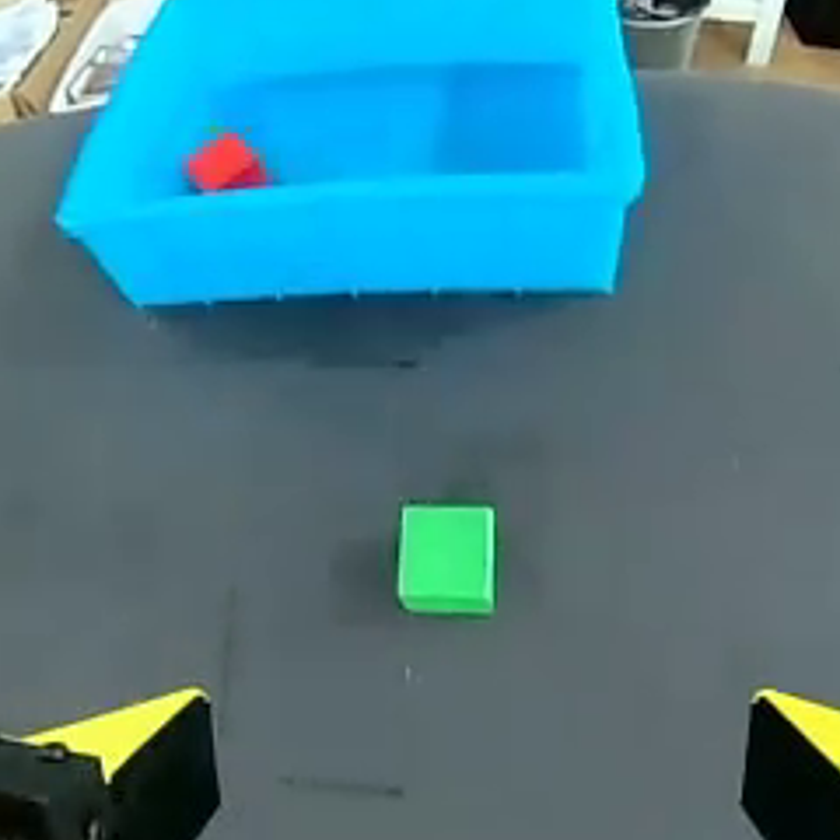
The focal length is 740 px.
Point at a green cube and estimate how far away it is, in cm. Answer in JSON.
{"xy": [449, 540], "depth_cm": 23.0}
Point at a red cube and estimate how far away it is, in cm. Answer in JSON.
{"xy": [222, 169], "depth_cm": 29.7}
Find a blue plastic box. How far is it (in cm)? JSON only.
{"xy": [432, 103], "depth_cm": 34.5}
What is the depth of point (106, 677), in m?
0.240
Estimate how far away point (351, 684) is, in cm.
24.0
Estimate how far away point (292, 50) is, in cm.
34.2
